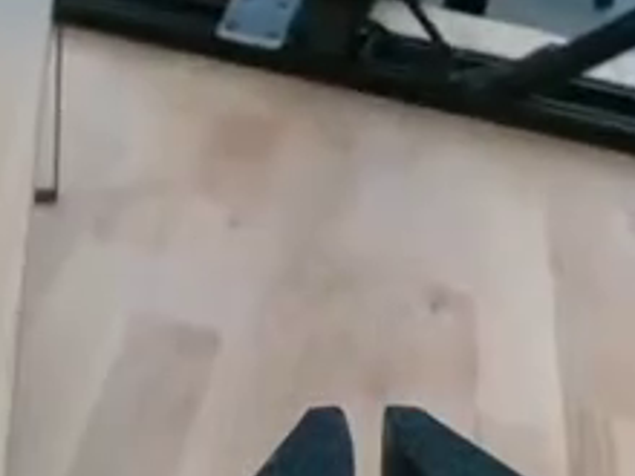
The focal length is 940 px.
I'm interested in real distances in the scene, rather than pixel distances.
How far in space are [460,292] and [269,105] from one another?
0.21m

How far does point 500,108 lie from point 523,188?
0.09 meters

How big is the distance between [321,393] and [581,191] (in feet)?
0.95

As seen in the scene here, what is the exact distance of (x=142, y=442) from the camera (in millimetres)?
431

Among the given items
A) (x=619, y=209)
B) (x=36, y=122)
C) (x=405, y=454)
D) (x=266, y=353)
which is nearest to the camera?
(x=405, y=454)

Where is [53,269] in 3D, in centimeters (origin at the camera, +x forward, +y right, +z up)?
(50.7, -14.6, -1.8)

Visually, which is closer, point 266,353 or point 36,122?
point 36,122

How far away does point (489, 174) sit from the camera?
0.66 metres

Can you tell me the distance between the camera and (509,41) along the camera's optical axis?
2.624 ft

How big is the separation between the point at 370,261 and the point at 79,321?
0.18 metres

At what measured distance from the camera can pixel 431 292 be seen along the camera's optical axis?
1.814 feet

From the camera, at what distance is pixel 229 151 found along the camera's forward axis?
2.051ft

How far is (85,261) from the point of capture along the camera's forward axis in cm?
51.8

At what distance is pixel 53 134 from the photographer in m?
0.60

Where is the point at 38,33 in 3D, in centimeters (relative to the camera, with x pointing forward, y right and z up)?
(40.8, -12.3, 9.0)

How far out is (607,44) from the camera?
2.217 feet

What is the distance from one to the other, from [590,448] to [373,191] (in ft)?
0.72

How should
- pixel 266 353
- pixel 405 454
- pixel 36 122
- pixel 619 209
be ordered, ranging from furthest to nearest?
1. pixel 619 209
2. pixel 266 353
3. pixel 36 122
4. pixel 405 454

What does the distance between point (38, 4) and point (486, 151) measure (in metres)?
0.36

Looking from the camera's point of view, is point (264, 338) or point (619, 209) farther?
point (619, 209)

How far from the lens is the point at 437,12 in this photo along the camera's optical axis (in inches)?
32.14

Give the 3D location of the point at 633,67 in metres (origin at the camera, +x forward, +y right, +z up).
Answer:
(0.828, 0.272, 0.147)
